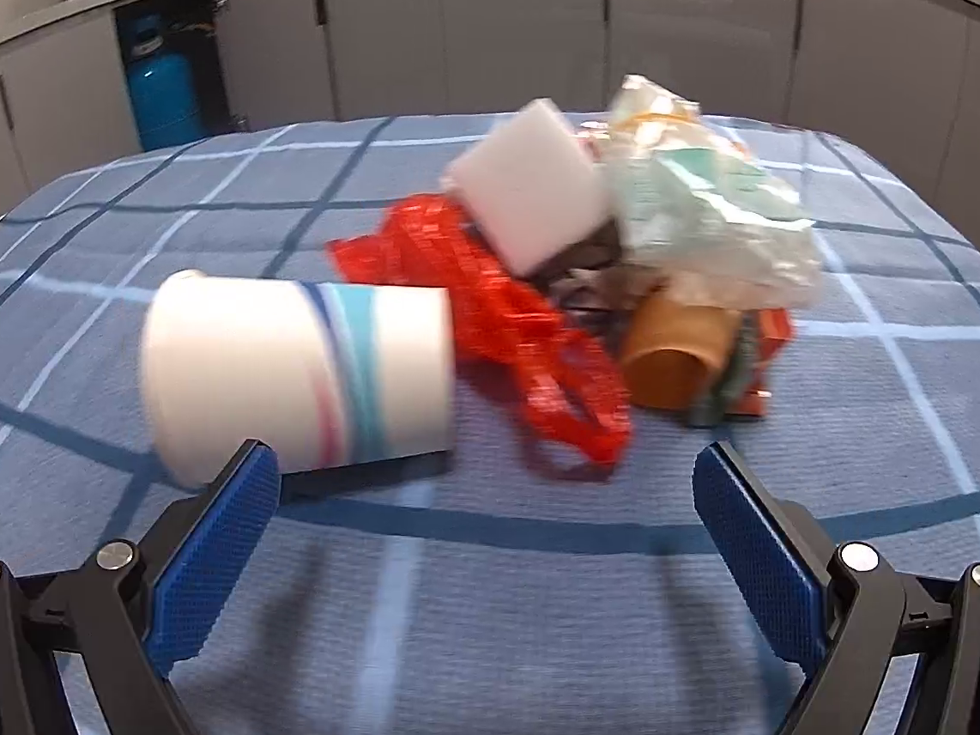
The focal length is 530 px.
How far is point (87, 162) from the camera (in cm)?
115.4
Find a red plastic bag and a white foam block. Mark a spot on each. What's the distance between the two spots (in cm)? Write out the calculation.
Red plastic bag: pixel (505, 319), depth ~ 16.2 cm
White foam block: pixel (528, 179), depth ~ 21.0 cm
Offset in the image plane ~ 5.6 cm
Depth offset = 21.0 - 16.2 = 4.8 cm
Total distance = sqrt(offset in the image plane**2 + depth offset**2) = sqrt(5.6**2 + 4.8**2) = 7.4 cm
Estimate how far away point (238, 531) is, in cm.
8.8
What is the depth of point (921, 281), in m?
0.239
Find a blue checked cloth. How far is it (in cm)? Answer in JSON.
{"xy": [514, 649], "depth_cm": 11.6}
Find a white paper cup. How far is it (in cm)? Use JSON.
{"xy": [337, 373], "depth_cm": 14.0}
